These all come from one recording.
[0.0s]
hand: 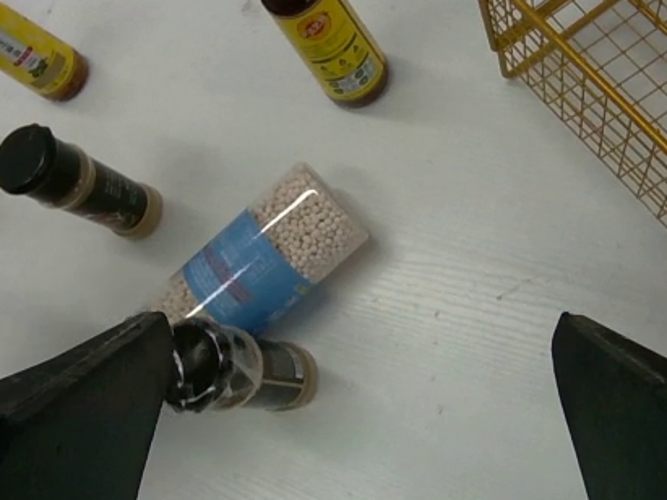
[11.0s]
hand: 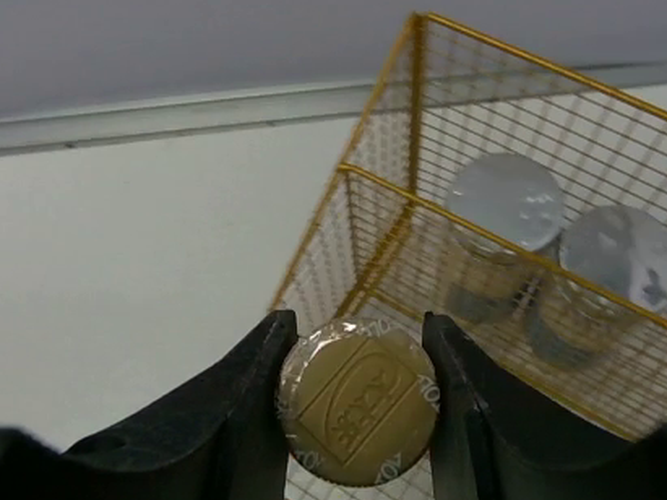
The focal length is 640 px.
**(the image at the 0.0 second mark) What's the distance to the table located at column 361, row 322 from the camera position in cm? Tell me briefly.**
About 36.7 cm.

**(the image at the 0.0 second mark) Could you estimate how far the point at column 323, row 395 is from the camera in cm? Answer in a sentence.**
It's 36.5 cm away.

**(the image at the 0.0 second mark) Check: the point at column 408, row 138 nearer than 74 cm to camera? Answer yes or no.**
Yes.

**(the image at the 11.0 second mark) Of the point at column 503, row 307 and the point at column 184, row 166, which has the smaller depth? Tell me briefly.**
Looks like the point at column 503, row 307.

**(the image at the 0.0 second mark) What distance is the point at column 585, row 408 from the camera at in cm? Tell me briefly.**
12.5 cm.

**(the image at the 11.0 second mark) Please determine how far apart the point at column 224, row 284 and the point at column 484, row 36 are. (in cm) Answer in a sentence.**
The distance is about 29.4 cm.

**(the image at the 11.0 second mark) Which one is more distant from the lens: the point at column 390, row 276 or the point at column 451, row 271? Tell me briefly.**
the point at column 390, row 276

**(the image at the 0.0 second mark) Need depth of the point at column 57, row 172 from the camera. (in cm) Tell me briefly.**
Depth: 35.2 cm.

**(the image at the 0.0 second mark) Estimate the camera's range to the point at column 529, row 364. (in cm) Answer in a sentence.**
Its depth is about 32.9 cm.

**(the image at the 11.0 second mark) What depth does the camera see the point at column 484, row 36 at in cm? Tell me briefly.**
Approximately 29.1 cm.

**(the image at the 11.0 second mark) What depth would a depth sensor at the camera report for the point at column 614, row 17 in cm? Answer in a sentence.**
The point at column 614, row 17 sits about 52.6 cm away.

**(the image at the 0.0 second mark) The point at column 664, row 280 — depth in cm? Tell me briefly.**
Close to 31.5 cm.

